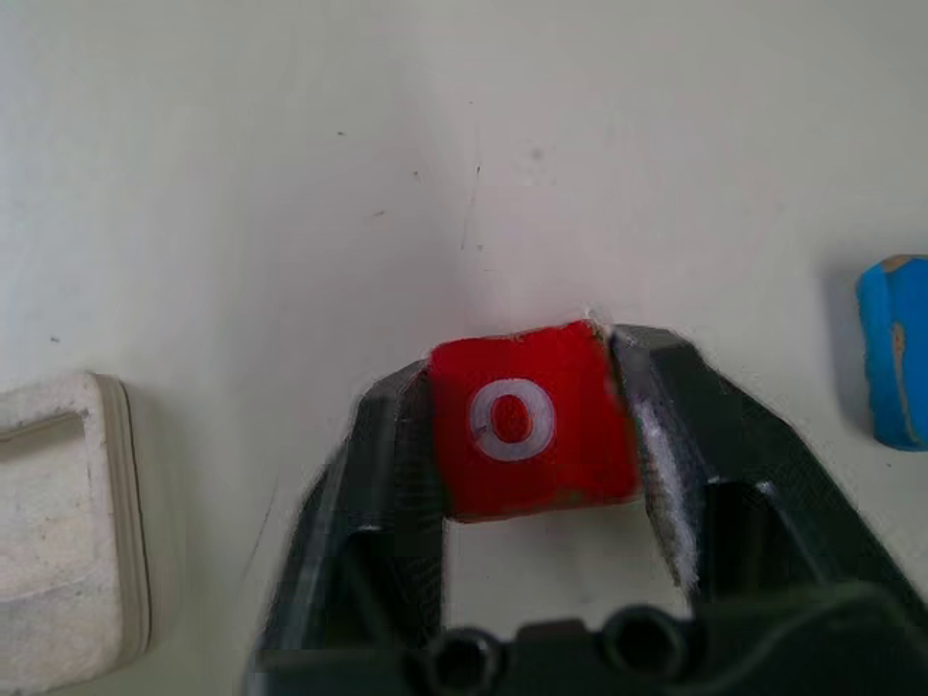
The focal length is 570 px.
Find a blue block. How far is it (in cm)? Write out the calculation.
Position in the image: (892, 348)
Edges: (892, 257), (892, 447)
Span in pixels = 447 - 257 = 190 px
Real span ≈ 3.6 cm
Depth = focal length * real span / span in pixels = 570 * 3.6 / 190 = 10.8 cm
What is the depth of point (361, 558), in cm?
6.7
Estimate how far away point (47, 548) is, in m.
0.11
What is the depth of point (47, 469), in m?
0.11
